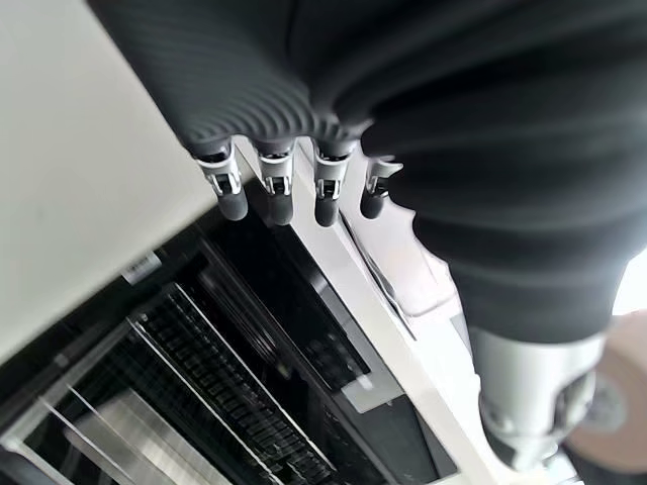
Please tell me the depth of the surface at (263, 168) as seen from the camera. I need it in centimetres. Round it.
19 cm
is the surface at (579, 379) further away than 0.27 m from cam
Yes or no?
no
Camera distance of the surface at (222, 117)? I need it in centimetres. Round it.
9 cm
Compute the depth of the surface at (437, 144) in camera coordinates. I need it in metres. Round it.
0.06 m
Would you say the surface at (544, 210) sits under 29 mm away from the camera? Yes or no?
no
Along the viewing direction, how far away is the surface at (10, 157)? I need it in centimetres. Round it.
39 cm
